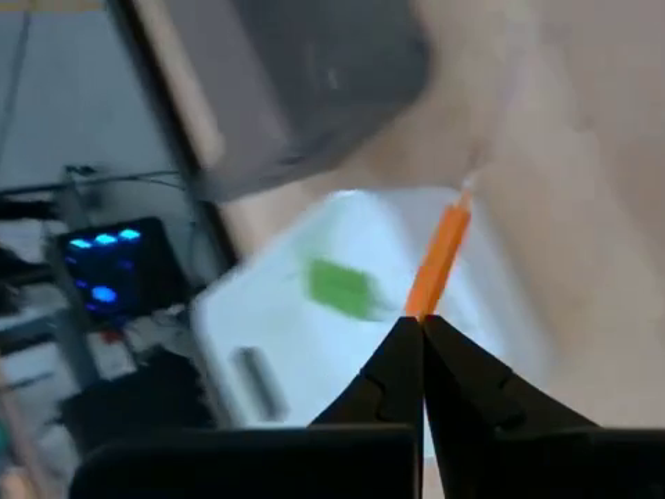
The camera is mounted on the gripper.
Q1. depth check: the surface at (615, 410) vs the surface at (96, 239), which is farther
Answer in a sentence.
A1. The surface at (96, 239), it's more distant.

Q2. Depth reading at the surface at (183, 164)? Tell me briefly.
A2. 42 centimeters or so.

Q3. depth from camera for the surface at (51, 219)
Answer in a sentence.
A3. I'd say 301 centimeters.

